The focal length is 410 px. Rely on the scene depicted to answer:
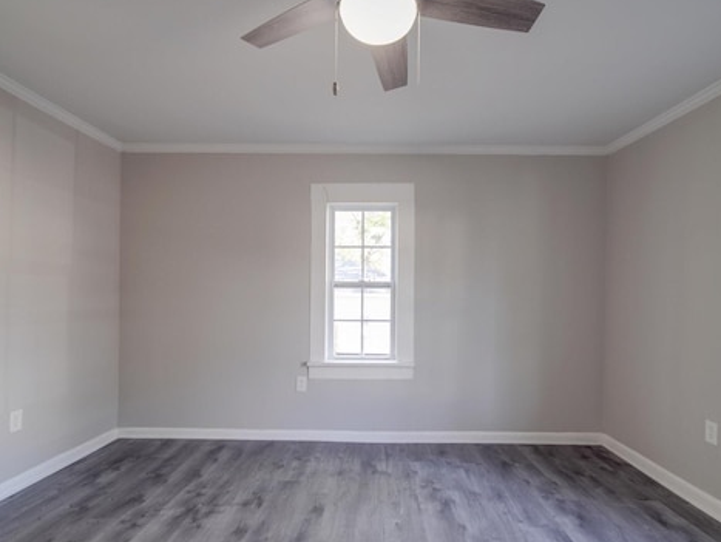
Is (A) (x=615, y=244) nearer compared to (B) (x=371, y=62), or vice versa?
(B) (x=371, y=62)

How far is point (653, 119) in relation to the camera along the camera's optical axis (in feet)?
9.35

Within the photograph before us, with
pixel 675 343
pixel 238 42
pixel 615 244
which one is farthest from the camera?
pixel 615 244

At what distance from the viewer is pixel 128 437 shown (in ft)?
11.1

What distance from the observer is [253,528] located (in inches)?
81.8

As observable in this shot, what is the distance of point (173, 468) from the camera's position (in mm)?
2816

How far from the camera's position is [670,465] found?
2.53m

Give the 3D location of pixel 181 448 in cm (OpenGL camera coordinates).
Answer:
(-141, -141, -318)

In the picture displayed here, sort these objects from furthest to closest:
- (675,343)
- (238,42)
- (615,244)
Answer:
(615,244) → (675,343) → (238,42)

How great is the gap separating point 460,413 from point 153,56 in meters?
3.18

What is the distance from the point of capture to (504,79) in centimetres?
239

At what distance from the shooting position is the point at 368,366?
3.37 meters

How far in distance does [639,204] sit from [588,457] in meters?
1.93

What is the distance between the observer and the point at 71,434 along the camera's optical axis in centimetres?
295

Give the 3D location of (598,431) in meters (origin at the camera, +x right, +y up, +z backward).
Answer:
(1.98, -1.35, -3.27)

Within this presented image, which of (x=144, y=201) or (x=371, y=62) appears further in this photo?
(x=144, y=201)

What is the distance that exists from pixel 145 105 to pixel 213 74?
730 mm

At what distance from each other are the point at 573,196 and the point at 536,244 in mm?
501

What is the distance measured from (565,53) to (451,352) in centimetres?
219

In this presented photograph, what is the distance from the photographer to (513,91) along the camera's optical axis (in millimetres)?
2527

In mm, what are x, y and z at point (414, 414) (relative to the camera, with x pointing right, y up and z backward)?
(455, -1213, -3340)

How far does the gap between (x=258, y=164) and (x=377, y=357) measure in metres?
1.90

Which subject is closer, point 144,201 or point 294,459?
point 294,459
